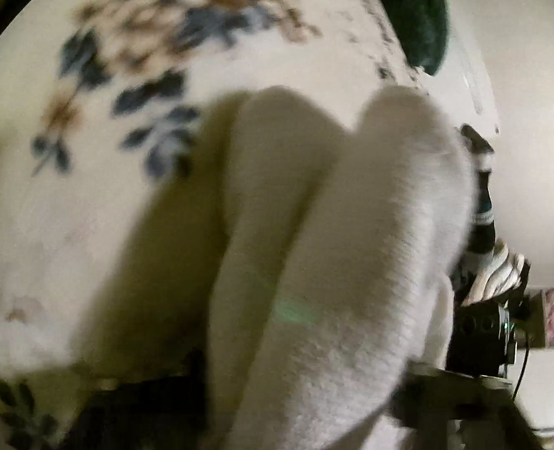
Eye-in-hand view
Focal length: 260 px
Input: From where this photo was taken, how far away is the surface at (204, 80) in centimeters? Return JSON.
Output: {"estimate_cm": 11.1}
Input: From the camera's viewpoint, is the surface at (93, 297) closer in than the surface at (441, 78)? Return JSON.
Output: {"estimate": true}
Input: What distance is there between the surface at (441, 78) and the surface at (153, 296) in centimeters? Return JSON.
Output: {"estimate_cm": 175.8}
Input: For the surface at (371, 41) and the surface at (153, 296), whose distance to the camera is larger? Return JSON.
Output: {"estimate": "surface at (371, 41)"}
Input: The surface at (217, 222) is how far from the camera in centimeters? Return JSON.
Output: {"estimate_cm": 11.4}
